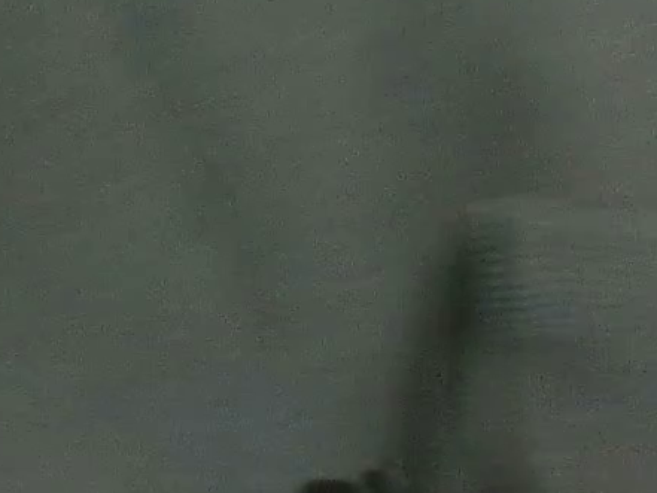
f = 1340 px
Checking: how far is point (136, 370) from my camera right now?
147 millimeters from the camera.

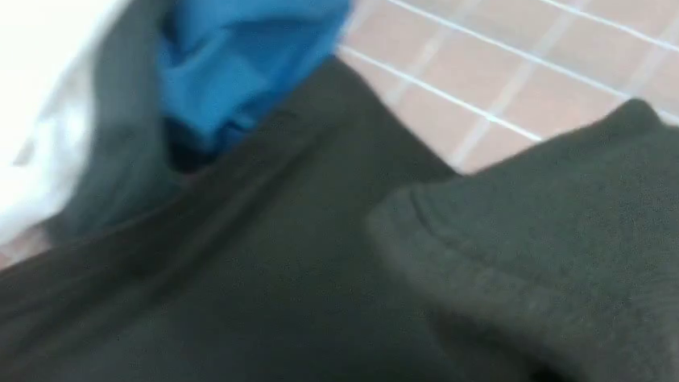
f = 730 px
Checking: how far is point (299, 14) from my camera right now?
383 millimeters from the camera.

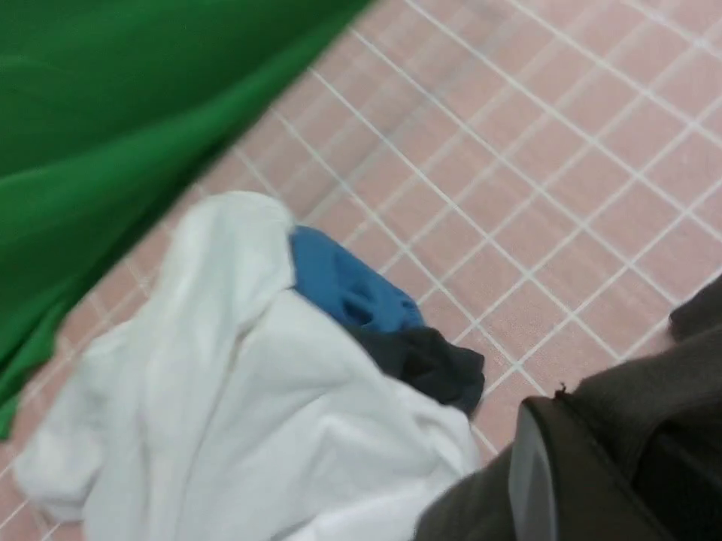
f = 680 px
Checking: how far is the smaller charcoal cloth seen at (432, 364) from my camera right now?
408 millimeters from the camera.

